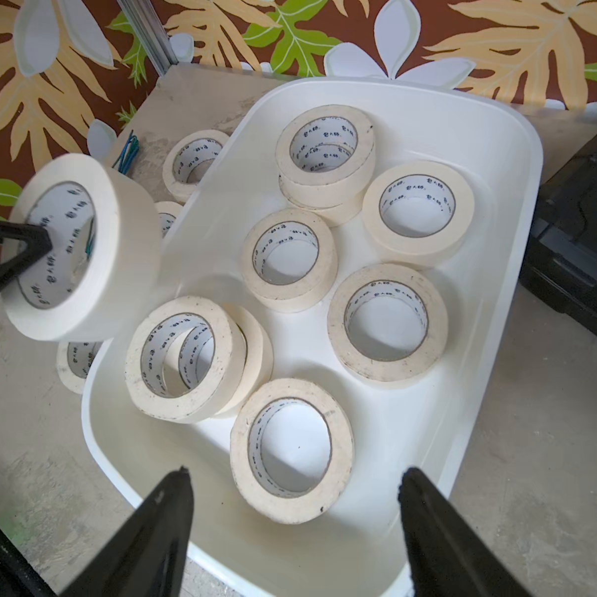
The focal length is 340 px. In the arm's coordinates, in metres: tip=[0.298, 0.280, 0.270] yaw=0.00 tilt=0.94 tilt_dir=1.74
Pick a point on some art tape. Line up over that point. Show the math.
Art tape: at (387, 280)
Spot straight below the gripper: (353, 480)
Gap right in the image ≈ 0.050 m
Gap up in the image ≈ 0.173 m
Image right, in the arm's axes = (cos(yaw), sin(yaw)) = (cos(0.00), sin(0.00)) = (1.000, 0.000)
Image up, in the arm's axes = (-sin(yaw), cos(yaw)) = (0.000, 1.000)
Move = gap right × image right + gap up × image up = 0.050 × (1.000, 0.000) + 0.173 × (0.000, 1.000) = (0.050, 0.173) m
Goal = tip + move = (0.298, 0.280) + (0.050, 0.173) = (0.348, 0.453) m
Distance to move = √(0.050² + 0.173²) = 0.180 m
Already lined up (within 0.02 m)? 0.180 ≥ 0.02, so no
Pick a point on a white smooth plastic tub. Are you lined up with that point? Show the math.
White smooth plastic tub: at (341, 554)
Spot straight below the gripper: (353, 480)
Gap right in the image ≈ -0.013 m
Gap up in the image ≈ -0.052 m
Image right, in the arm's axes = (cos(yaw), sin(yaw)) = (cos(0.00), sin(0.00)) = (1.000, 0.000)
Image up, in the arm's axes = (-sin(yaw), cos(yaw)) = (0.000, 1.000)
Move = gap right × image right + gap up × image up = -0.013 × (1.000, 0.000) + (-0.052) × (0.000, 1.000) = (-0.013, -0.052) m
Goal = tip + move = (0.298, 0.280) + (-0.013, -0.052) = (0.285, 0.228) m
Distance to move = √((-0.013)² + (-0.052)²) = 0.054 m
Lined up (within 0.02 m)? 0.054 ≥ 0.02, so no
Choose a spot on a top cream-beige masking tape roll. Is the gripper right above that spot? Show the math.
Top cream-beige masking tape roll: at (69, 301)
Spot straight below the gripper: (353, 480)
Gap right in the image ≈ -0.157 m
Gap up in the image ≈ 0.093 m
Image right, in the arm's axes = (cos(yaw), sin(yaw)) = (cos(0.00), sin(0.00)) = (1.000, 0.000)
Image up, in the arm's axes = (-sin(yaw), cos(yaw)) = (0.000, 1.000)
Move = gap right × image right + gap up × image up = -0.157 × (1.000, 0.000) + 0.093 × (0.000, 1.000) = (-0.157, 0.093) m
Goal = tip + move = (0.298, 0.280) + (-0.157, 0.093) = (0.141, 0.373) m
Distance to move = √((-0.157)² + 0.093²) = 0.182 m
Lined up (within 0.02 m)? 0.182 ≥ 0.02, so no
